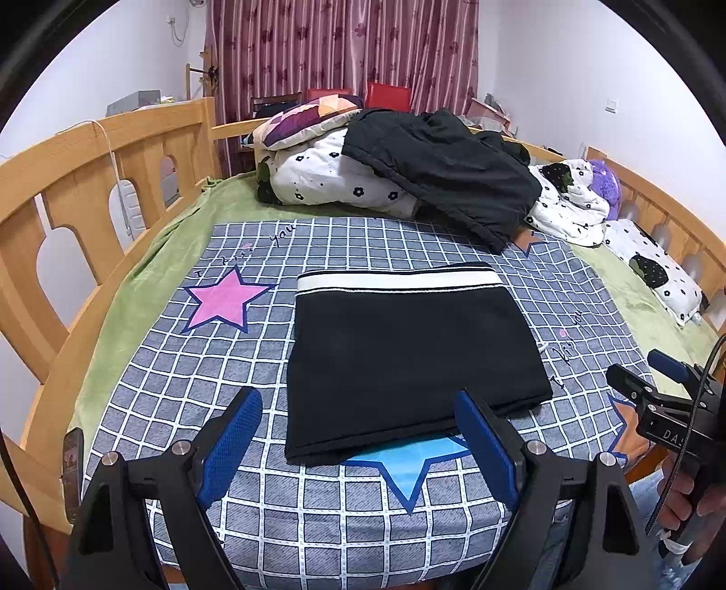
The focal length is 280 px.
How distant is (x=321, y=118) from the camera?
0.64 m

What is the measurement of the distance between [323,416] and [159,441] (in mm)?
213

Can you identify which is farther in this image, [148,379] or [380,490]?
[148,379]

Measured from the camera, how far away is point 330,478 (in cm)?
25.2

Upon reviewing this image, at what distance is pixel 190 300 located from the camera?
0.45 metres

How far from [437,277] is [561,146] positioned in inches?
73.72

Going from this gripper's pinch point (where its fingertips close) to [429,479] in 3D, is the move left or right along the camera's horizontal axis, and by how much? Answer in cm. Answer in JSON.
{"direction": "right", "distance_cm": 7.4}

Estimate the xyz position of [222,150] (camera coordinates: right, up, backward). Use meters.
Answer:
(-1.110, 1.335, -1.781)

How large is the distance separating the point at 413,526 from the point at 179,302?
50.8 centimetres

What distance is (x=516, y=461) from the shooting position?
6.4cm

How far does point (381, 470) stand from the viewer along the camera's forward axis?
261 mm

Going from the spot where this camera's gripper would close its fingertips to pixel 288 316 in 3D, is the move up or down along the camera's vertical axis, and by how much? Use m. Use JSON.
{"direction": "up", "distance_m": 0.033}

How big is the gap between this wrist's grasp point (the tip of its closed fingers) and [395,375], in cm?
19.6

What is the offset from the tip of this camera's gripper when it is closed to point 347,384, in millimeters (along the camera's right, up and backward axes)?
(-13, -43, -179)

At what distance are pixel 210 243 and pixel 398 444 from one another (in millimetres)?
598

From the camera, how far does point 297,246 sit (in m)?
0.59

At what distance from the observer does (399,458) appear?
271mm

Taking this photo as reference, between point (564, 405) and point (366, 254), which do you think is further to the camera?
point (366, 254)

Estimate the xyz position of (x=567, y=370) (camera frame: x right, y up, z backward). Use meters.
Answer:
(0.351, -0.093, -0.367)

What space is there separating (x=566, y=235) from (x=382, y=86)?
1.90 m

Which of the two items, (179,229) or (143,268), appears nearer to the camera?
(143,268)

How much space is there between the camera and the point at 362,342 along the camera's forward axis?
35.5cm

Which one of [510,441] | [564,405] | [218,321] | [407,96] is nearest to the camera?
[510,441]

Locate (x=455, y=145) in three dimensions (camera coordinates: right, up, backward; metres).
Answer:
(0.246, 0.436, -0.588)

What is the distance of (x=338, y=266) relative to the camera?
0.54 metres

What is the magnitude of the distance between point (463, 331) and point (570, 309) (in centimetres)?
34.7

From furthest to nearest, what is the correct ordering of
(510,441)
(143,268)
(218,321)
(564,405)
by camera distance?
(143,268)
(218,321)
(564,405)
(510,441)
